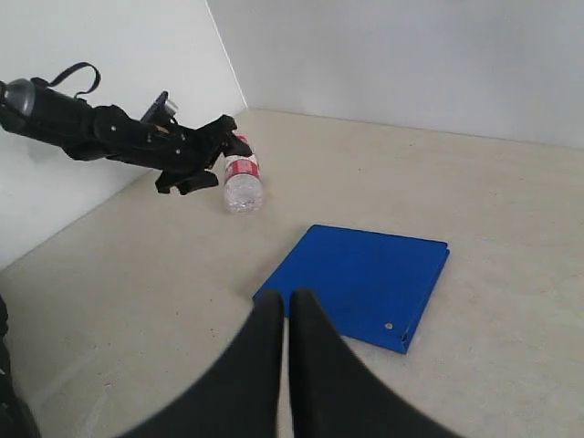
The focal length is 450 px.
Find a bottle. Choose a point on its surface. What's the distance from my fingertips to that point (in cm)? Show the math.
Where the fingertips would meet: at (288, 319), depth: about 12.0 cm
Bottle: at (244, 189), depth: about 71.0 cm
Forward = object depth - fingertip depth = 71.0 - 12.0 = 59.0 cm
Right of the fingertips: about -7.3 cm
Down from the fingertips: about -4.9 cm
Total distance = sqrt(forward^2 + right^2 + down^2) = sqrt(59.0^2 + (-7.3)^2 + (-4.9)^2) = 59.7 cm
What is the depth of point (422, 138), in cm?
76.3
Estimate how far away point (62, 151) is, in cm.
87.1
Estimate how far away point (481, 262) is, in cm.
50.7
